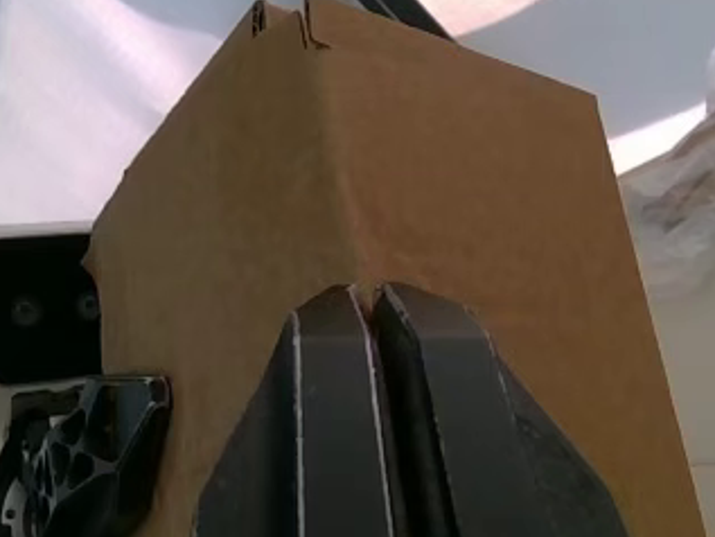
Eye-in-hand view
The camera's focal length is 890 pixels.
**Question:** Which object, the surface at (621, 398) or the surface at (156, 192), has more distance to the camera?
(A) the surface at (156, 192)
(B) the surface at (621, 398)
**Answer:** (A)

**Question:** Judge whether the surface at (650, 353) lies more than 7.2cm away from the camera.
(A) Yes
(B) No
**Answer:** (A)

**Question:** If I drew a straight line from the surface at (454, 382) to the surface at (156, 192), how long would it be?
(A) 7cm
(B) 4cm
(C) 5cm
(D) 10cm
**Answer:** (D)

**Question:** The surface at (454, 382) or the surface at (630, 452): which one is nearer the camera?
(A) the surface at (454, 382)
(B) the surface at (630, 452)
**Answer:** (A)

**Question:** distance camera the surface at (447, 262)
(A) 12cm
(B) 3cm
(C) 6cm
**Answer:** (A)

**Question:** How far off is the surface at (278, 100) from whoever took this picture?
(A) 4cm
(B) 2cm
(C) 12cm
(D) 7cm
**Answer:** (C)

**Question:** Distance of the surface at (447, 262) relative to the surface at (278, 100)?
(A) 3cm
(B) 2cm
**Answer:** (A)

